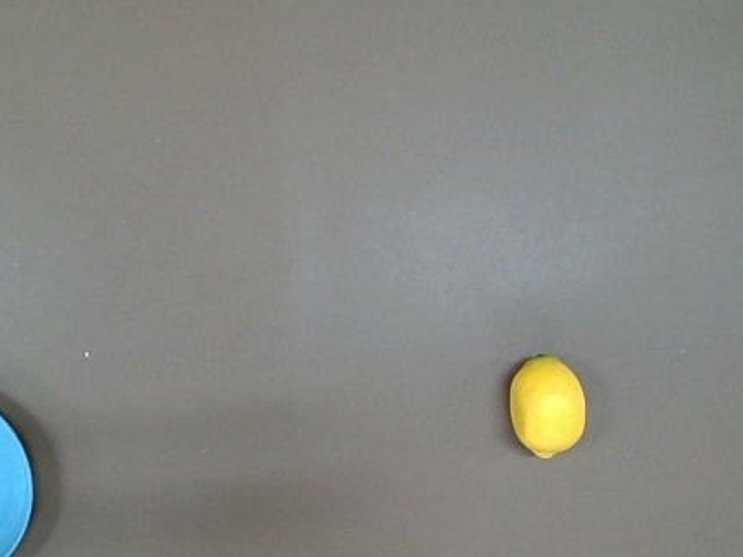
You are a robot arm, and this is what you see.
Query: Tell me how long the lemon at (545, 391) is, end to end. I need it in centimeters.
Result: Best guess, 8.9 cm.
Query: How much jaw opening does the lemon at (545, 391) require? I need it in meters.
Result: I'd put it at 0.061 m.
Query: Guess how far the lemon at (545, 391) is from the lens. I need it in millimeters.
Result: I'd estimate 577 mm.
